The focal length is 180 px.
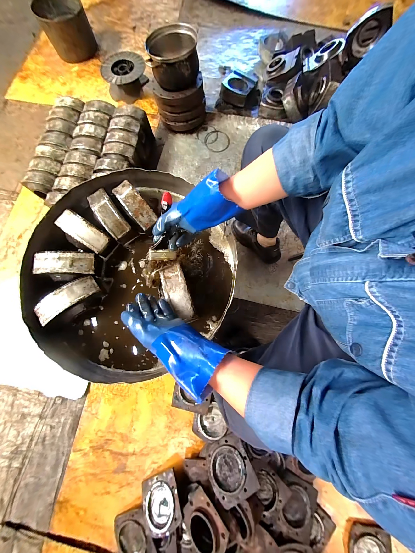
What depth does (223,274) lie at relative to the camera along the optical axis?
57.2 centimetres

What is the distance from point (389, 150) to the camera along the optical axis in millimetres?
187

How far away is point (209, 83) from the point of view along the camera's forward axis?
1133 millimetres

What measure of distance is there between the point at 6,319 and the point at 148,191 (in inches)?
40.05

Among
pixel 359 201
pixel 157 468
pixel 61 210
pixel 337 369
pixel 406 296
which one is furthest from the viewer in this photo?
pixel 157 468

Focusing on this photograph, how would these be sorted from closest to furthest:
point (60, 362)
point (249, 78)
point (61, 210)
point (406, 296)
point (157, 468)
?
1. point (406, 296)
2. point (60, 362)
3. point (61, 210)
4. point (157, 468)
5. point (249, 78)

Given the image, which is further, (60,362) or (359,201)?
(60,362)

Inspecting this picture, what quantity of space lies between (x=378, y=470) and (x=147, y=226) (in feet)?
1.983

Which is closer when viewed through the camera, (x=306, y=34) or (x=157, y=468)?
(x=157, y=468)

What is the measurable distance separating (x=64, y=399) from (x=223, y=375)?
3.115 ft

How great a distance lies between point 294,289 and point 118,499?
118.1 cm

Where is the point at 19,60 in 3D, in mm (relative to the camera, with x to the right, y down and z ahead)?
(-1326, -1519, 1299)

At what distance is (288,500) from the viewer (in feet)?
2.483

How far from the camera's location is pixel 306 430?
23.7cm

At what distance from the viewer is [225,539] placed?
2.157 ft

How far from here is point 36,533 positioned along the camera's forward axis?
78.9cm

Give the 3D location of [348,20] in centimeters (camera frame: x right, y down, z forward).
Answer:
(94.4, -171.2, 123.1)

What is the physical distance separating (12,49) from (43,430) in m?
2.473

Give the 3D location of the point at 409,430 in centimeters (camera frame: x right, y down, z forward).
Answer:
(18.1, 13.8, 16.5)

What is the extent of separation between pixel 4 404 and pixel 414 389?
141.3 centimetres

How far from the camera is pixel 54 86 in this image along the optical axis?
1212 mm

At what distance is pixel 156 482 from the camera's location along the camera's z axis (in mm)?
791

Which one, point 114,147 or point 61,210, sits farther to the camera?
point 114,147
